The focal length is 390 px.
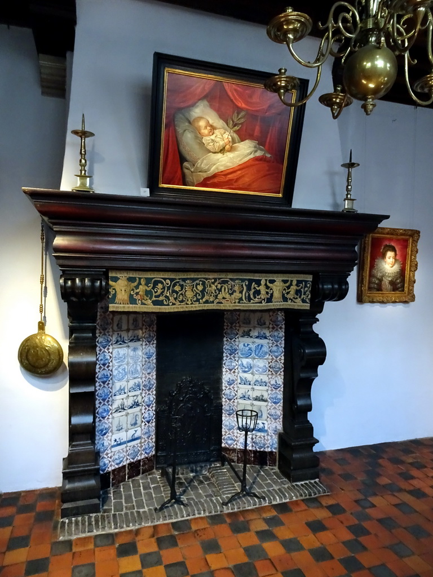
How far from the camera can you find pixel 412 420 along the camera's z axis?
3363mm

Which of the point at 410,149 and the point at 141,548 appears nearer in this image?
the point at 141,548

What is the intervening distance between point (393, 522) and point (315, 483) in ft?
1.63

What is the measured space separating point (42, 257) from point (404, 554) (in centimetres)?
261

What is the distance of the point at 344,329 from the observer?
3086 mm

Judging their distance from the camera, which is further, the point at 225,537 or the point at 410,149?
the point at 410,149

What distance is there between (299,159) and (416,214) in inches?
55.0

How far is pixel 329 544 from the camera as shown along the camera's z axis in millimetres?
2109

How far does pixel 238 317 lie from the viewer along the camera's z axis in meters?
2.80

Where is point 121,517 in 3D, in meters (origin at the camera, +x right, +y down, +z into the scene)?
(-0.53, 1.28, 2.20)

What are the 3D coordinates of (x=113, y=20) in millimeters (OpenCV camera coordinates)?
(-533, -1382, 2033)

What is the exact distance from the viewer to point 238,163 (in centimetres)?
218

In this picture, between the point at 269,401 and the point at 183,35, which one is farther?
the point at 269,401

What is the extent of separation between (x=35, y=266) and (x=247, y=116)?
5.05 ft

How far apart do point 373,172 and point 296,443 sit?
2.11m

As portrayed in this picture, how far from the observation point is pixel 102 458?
2.44 metres

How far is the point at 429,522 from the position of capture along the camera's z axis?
2324 mm

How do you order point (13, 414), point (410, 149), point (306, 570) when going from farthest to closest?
1. point (410, 149)
2. point (13, 414)
3. point (306, 570)

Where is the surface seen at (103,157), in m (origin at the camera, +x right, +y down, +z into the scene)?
(-0.59, -0.68, 2.05)

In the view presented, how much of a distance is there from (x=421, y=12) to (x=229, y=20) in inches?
55.9

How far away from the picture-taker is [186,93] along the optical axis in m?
2.01

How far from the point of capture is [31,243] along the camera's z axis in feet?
7.95

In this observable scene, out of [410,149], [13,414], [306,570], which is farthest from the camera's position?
[410,149]
